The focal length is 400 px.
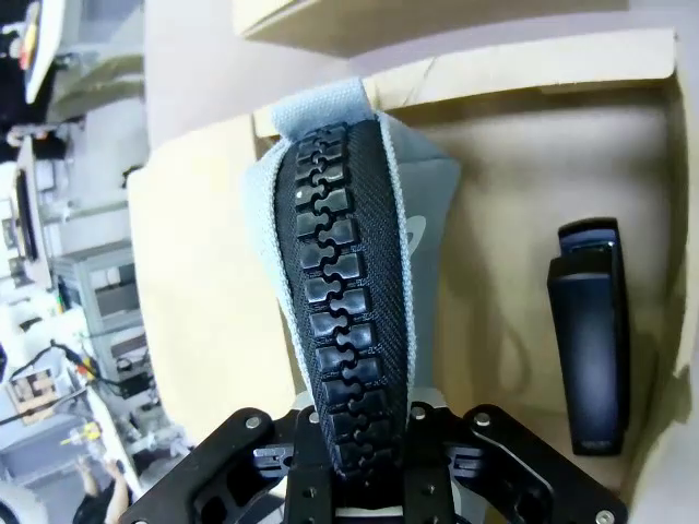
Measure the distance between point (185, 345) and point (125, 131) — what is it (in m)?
2.550

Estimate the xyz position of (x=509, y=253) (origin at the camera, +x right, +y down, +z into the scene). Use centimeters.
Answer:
(8.8, -0.9, 20.7)

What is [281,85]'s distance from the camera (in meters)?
0.278

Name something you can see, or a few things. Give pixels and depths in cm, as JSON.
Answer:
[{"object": "black stapler", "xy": [589, 349], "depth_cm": 14.3}, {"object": "grey pencil case", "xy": [338, 251], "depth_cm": 8.7}]

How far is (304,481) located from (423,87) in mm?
130

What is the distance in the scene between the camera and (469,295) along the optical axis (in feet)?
0.750

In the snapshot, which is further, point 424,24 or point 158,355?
point 158,355

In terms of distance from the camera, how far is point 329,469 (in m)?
0.095

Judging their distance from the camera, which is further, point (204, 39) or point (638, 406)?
point (204, 39)

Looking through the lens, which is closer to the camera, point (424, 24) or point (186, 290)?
point (424, 24)

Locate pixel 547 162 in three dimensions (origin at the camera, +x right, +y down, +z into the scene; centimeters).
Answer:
(10.1, -5.5, 18.2)

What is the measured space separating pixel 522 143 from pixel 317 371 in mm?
164

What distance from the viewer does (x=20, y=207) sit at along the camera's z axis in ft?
4.124

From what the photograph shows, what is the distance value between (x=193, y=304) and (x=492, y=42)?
0.248 meters

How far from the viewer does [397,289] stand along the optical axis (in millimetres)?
89

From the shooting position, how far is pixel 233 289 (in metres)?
0.224

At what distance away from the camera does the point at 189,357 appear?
28.1cm

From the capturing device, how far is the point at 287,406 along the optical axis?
22.1 centimetres
